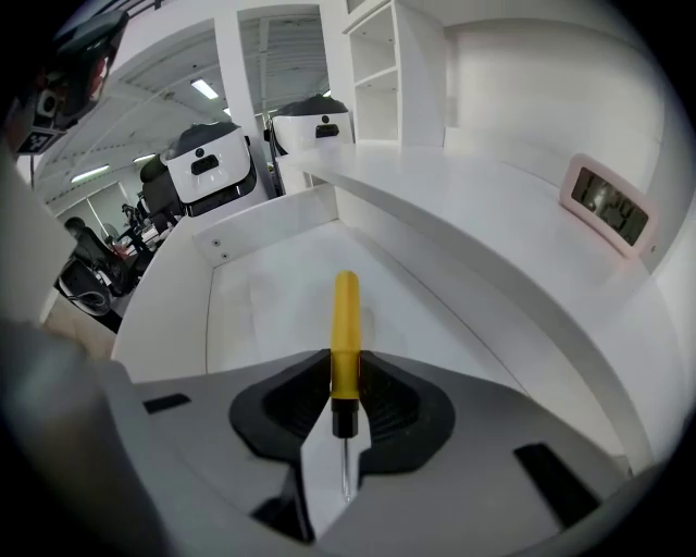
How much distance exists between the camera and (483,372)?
4.33 inches

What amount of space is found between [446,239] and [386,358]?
0.077 m

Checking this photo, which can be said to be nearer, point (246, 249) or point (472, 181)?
point (472, 181)

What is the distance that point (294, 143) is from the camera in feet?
2.780

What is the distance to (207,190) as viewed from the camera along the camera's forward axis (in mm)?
729

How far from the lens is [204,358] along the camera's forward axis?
152mm

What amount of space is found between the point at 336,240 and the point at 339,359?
21.2 centimetres

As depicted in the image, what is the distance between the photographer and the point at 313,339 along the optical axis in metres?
0.157

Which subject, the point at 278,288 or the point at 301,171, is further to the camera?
the point at 301,171

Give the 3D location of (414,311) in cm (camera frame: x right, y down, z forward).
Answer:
(7.3, 4.2, 16.6)

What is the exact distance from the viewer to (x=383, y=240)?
0.776 feet

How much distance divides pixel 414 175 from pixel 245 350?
0.262m

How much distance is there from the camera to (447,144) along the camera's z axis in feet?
1.553

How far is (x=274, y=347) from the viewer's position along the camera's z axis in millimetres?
154

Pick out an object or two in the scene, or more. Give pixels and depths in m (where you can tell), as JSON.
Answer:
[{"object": "yellow handle", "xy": [345, 327], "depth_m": 0.115}, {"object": "clock", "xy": [606, 206]}]

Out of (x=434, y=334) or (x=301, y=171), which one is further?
(x=301, y=171)

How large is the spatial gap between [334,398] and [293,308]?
116 millimetres

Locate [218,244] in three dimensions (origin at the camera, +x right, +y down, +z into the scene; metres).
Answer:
(-0.241, -0.053, 0.256)
